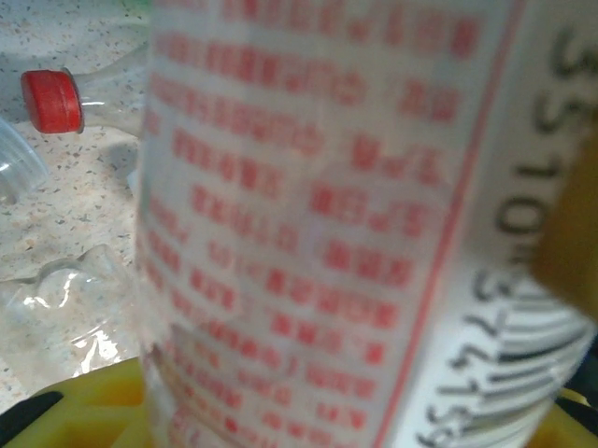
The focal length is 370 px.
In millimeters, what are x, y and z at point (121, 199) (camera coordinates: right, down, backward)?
(-109, -15, -223)

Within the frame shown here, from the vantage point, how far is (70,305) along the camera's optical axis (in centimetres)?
19.7

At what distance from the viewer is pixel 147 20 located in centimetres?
25.4

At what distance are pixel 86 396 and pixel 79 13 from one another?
0.822 feet

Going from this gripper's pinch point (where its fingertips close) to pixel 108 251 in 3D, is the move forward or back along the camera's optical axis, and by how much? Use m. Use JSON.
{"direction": "forward", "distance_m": 0.121}

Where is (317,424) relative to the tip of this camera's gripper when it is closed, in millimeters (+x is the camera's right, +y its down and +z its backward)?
(1, -5, 40)

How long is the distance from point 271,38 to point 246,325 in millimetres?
40

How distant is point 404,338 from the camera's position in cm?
4.8

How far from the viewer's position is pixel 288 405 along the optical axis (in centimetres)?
5.4

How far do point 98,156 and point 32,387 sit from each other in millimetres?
130

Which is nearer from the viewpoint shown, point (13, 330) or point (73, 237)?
point (13, 330)

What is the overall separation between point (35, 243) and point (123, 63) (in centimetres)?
11.2

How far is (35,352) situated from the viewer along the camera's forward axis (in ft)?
0.60

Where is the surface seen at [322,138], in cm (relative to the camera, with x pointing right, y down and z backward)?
(0.3, -1.1, -4.7)

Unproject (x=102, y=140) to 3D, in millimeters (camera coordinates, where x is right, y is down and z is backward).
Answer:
(-121, -51, -222)

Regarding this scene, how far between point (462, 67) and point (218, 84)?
3.2 centimetres

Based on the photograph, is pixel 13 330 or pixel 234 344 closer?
pixel 234 344

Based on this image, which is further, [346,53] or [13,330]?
[13,330]

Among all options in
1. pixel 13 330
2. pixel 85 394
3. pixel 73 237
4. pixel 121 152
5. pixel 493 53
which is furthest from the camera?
pixel 121 152

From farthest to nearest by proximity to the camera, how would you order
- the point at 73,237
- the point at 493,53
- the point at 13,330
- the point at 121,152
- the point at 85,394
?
1. the point at 121,152
2. the point at 73,237
3. the point at 13,330
4. the point at 85,394
5. the point at 493,53

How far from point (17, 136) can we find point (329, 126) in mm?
170

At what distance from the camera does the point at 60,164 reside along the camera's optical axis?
20.5 cm

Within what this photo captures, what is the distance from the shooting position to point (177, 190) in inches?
2.25

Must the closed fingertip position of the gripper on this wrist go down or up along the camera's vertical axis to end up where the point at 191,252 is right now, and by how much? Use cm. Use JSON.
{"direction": "up", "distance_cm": 3.0}

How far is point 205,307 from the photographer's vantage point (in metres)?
0.06

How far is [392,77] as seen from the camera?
44 millimetres

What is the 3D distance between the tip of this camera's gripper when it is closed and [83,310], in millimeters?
163
